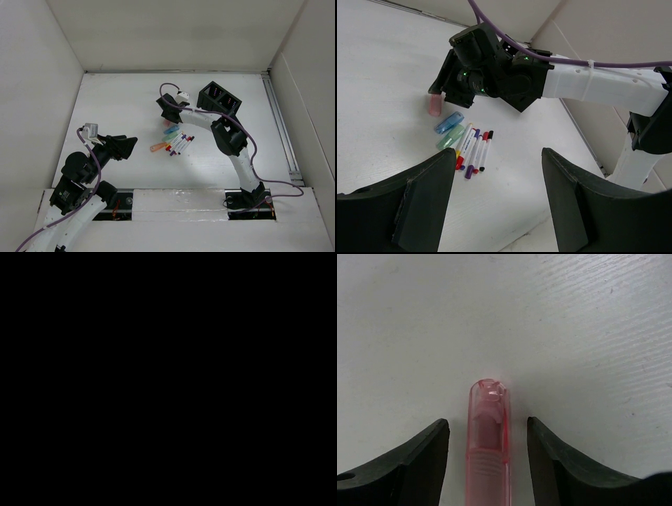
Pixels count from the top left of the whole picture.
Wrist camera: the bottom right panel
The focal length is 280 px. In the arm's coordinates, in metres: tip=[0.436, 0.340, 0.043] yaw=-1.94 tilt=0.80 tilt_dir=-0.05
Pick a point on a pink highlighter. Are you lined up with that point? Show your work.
Pink highlighter: pixel (488, 453)
Where the gripper would land if lowered straight down: (487, 423)
Offset right in the image ≈ 0.001 m
Offset up in the image ≈ -0.015 m
Image right, in the arm's axes = (cos(yaw), sin(yaw)) = (cos(-1.94), sin(-1.94)) = (-0.361, -0.933)
Image up, in the arm's axes = (-sin(yaw), cos(yaw)) = (0.933, -0.361)
Move = offset right × image right + offset up × image up = 0.001 × (-0.361, -0.933) + (-0.015) × (0.933, -0.361) = (-0.014, 0.004) m
Target = tip + move = (0.436, 0.340) + (-0.014, 0.004) = (0.422, 0.344) m
Length of the move = √((-0.014)² + 0.004²) = 0.015 m
Lined up (within 0.02 m)? 0.015 < 0.02, so yes
